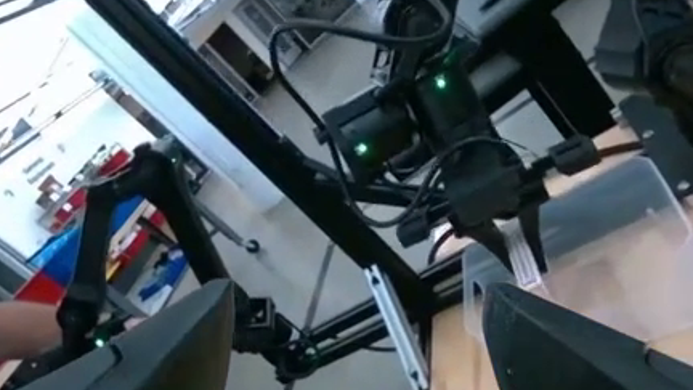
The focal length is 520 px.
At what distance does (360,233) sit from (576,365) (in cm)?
54.8

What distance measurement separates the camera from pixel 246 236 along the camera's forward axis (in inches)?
177.93

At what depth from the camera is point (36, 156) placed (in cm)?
403.5

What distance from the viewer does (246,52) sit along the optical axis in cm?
504.9

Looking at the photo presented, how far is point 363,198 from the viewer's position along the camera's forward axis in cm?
58.4

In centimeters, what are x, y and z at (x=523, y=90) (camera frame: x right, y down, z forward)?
(31.6, -18.6, 96.3)

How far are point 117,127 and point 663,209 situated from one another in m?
4.55

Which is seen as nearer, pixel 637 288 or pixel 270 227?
pixel 637 288

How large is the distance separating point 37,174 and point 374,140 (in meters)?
4.38

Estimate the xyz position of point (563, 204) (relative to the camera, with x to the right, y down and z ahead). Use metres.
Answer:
(0.232, 0.011, 0.575)

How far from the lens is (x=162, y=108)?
12.304 ft

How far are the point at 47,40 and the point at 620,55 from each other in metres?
4.54

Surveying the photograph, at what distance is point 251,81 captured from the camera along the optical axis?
511.6 centimetres

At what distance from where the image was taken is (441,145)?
45.4cm

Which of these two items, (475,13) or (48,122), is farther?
(48,122)

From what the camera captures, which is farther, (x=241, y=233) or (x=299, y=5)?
(x=299, y=5)

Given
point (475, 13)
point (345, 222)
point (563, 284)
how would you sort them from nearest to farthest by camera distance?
1. point (563, 284)
2. point (345, 222)
3. point (475, 13)

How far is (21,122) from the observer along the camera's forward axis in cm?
399.2

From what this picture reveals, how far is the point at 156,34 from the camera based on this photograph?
522 millimetres

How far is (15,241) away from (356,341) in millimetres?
4110

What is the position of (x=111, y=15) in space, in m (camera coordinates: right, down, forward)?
(-0.235, -0.180, 0.511)

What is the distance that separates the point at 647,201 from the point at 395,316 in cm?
28.8

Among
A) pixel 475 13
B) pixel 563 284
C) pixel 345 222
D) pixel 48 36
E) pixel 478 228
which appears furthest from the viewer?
pixel 48 36
